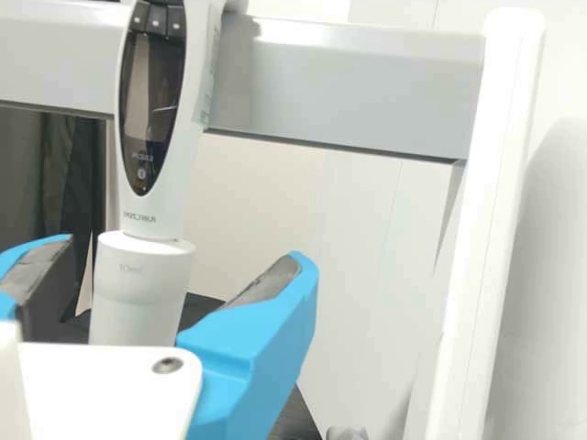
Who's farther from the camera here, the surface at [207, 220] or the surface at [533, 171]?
The surface at [207, 220].
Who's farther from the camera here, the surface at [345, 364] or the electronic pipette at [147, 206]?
The surface at [345, 364].
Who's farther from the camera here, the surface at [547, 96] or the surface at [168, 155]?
The surface at [547, 96].
